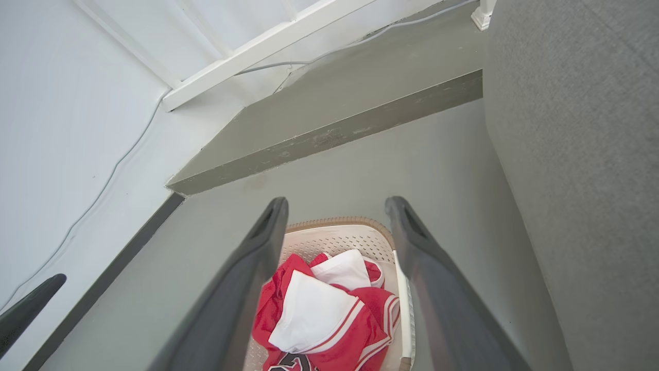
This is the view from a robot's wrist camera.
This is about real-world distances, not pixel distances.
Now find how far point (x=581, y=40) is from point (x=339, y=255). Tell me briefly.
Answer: Approximately 36.7 cm.
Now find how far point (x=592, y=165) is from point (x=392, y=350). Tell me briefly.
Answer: Approximately 31.0 cm.
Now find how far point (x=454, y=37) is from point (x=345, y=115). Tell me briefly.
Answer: Approximately 29.7 cm.
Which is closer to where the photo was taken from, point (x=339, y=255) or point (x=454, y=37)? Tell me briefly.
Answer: Point (x=339, y=255) is in front.
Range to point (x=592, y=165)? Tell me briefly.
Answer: Its depth is about 15.1 cm.
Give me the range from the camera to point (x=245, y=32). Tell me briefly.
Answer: Depth: 76.9 cm.
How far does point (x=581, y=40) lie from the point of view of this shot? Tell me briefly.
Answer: 16.0 cm.
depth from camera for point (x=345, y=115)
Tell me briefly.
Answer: I'd say 58.7 cm.
